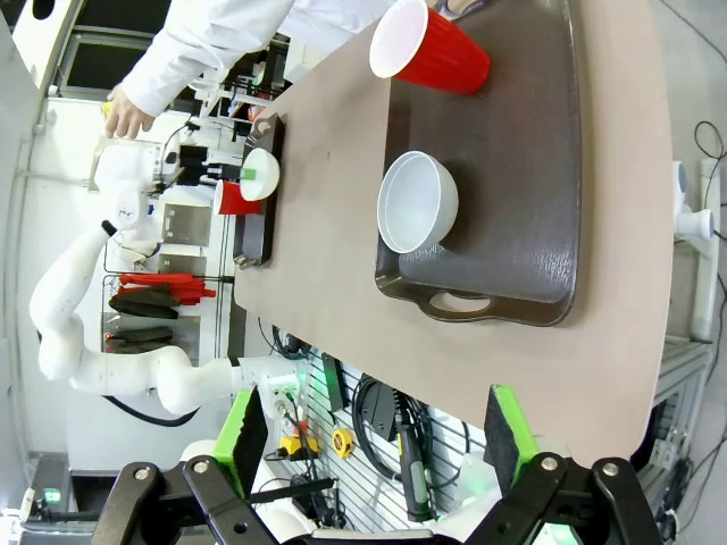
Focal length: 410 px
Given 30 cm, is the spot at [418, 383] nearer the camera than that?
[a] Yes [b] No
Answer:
b
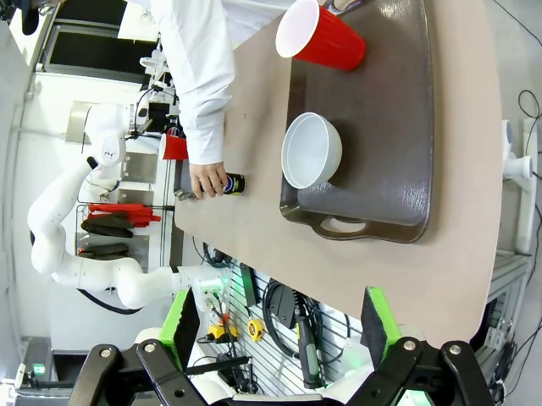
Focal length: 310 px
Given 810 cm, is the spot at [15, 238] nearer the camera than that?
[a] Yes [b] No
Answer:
a
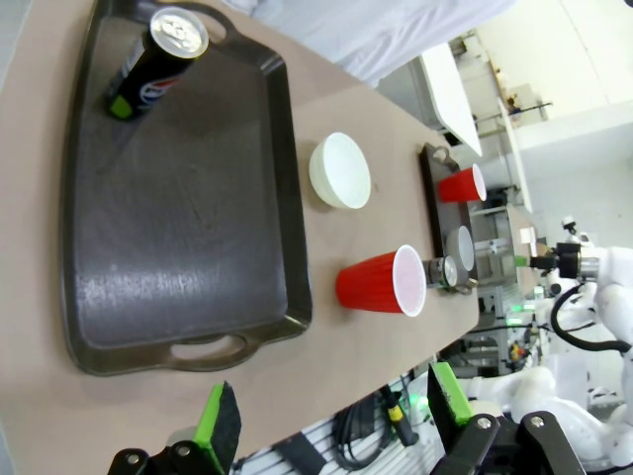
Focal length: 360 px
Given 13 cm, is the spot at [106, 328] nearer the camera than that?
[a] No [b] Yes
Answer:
a
